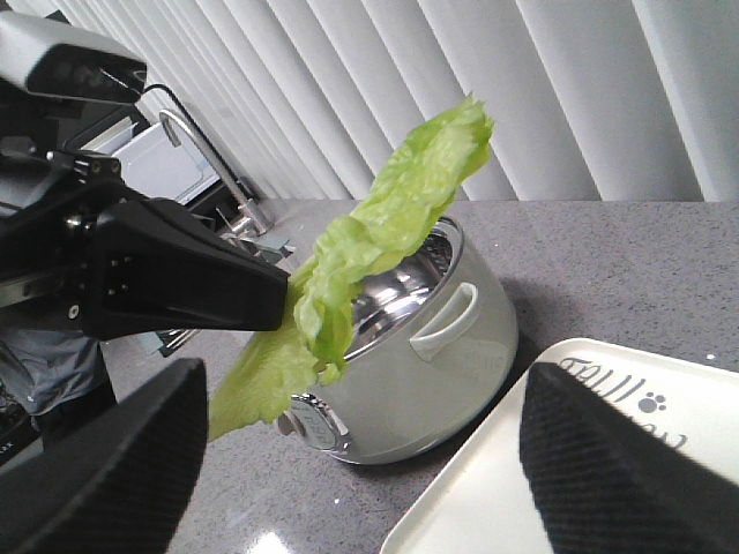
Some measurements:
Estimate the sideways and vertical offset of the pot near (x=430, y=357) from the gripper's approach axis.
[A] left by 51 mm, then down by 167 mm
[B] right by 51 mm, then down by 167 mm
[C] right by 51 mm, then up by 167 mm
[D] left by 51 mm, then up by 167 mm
B

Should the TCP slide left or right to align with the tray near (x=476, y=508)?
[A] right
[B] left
A

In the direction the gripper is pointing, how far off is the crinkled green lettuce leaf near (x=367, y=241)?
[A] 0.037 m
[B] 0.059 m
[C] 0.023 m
B

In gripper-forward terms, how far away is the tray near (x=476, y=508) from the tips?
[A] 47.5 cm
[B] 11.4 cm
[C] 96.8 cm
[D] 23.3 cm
D

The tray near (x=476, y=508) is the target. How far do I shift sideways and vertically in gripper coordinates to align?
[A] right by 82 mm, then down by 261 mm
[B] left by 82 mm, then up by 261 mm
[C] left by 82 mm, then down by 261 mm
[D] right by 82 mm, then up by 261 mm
A

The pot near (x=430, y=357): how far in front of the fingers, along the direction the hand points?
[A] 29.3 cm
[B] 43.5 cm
A

